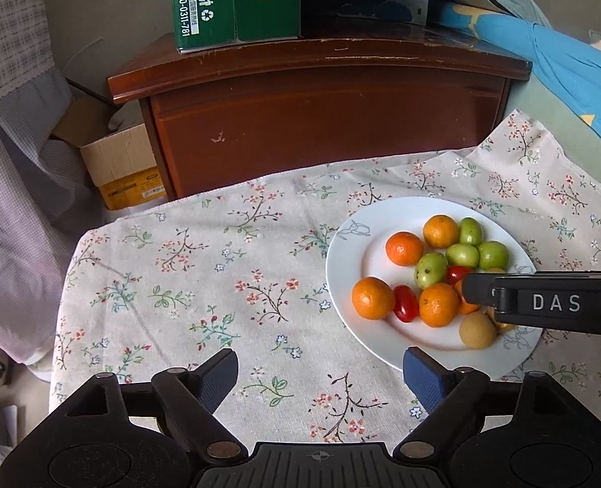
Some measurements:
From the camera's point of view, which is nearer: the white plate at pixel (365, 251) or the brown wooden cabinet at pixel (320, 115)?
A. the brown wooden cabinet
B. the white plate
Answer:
B. the white plate
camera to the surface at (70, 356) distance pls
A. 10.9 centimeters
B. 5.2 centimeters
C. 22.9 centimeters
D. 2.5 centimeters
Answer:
C. 22.9 centimeters
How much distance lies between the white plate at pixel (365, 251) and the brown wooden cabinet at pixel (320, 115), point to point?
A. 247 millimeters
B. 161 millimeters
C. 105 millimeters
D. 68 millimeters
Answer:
B. 161 millimeters
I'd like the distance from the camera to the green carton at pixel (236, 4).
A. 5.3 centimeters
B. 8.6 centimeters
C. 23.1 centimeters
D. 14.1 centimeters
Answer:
C. 23.1 centimeters
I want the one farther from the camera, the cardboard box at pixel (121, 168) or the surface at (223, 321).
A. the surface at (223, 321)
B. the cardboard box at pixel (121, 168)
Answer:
B. the cardboard box at pixel (121, 168)
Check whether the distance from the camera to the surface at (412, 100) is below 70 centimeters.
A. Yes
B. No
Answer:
A. Yes
